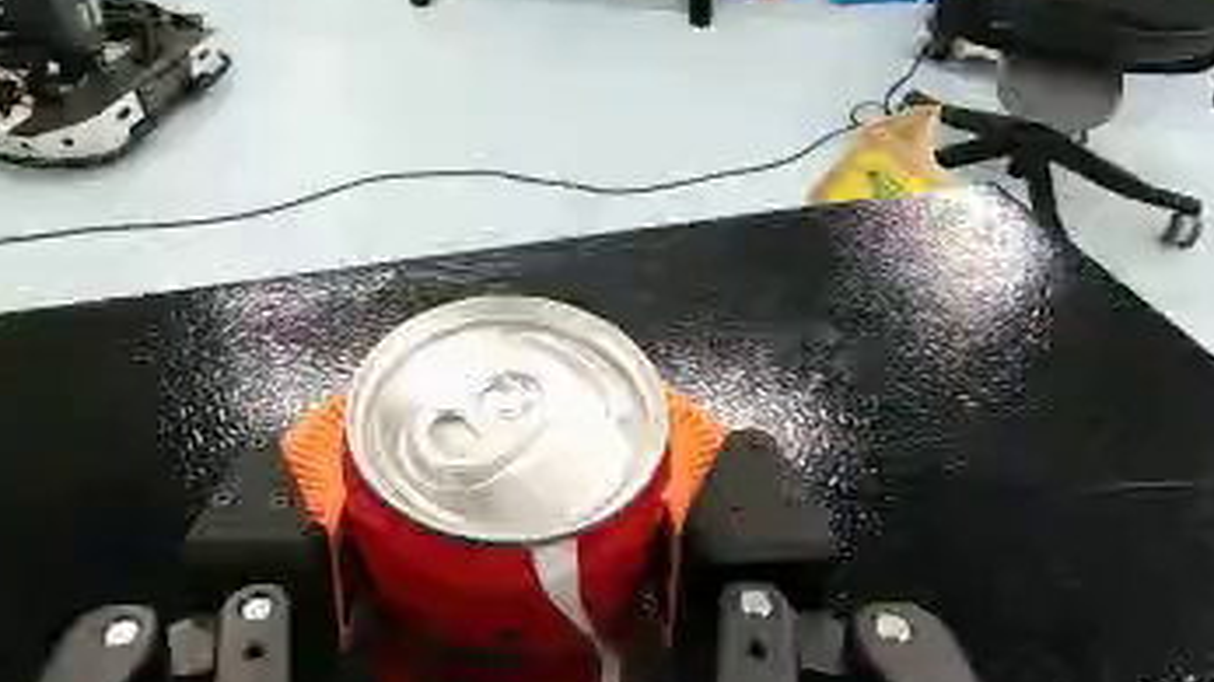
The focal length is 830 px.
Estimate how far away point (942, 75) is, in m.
2.277
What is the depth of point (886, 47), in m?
2.464
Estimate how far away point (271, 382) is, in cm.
29.4
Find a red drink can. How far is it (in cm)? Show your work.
Position in the image: (509, 417)
Opposite edges: (362, 556), (648, 556)
Size in pixels = 648 - 362 = 286 px
Actual size ~ 4.8 cm
Distance from the camera = focal length * actual size / size in pixels = 830 * 4.8 / 286 = 13.9 cm
